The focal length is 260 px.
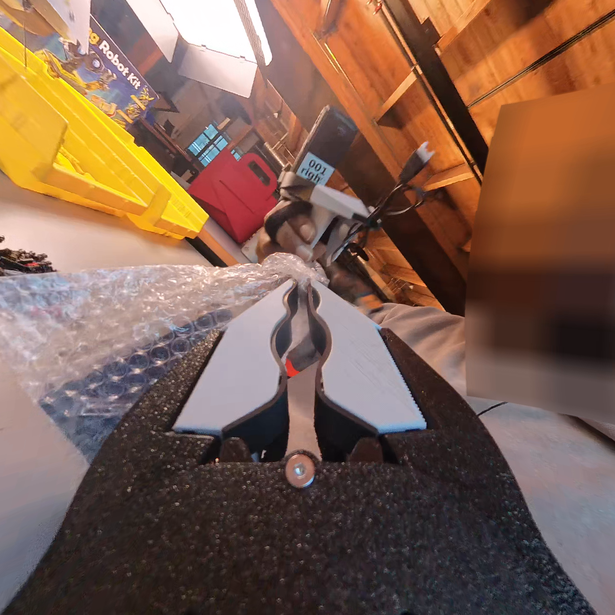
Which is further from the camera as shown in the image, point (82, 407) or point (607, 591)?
point (607, 591)

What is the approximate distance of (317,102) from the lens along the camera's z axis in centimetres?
382.4

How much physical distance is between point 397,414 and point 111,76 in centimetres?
83.2

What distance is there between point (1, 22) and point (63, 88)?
3.44 inches

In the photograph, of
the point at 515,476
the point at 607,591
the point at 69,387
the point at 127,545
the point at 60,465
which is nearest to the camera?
the point at 127,545

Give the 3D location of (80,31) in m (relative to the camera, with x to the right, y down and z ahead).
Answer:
(-0.265, -0.322, 0.301)

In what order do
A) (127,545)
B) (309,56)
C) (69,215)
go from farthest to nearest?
(309,56) → (69,215) → (127,545)

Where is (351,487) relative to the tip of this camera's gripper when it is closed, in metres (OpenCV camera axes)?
(0.008, 0.049, -0.103)

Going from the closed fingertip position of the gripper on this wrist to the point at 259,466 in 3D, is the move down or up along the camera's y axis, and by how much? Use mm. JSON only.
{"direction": "down", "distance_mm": 47}

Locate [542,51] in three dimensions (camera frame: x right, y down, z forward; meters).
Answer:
(1.853, -2.022, 2.034)

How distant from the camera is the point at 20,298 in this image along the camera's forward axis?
12.3 centimetres

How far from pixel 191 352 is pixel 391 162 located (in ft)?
15.014

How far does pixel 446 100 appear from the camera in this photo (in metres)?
2.450

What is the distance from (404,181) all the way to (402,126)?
4.611 metres

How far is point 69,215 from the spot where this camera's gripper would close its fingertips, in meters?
0.405

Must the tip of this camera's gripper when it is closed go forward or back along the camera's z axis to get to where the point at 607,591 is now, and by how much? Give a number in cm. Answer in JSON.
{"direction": "forward", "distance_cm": 1.9}

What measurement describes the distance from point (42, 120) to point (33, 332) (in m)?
0.335

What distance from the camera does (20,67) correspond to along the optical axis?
436mm

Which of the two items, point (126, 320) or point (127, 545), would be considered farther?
point (126, 320)

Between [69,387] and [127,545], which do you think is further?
[69,387]

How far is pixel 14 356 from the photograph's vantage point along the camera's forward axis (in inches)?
4.49

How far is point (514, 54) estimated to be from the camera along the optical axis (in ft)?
7.170

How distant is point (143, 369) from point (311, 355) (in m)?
0.346

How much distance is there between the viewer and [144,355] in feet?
0.420

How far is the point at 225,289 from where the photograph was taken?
0.146m

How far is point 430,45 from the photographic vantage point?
89.05 inches

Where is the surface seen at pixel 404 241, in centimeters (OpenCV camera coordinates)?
(167.9, -114.1, 447.2)
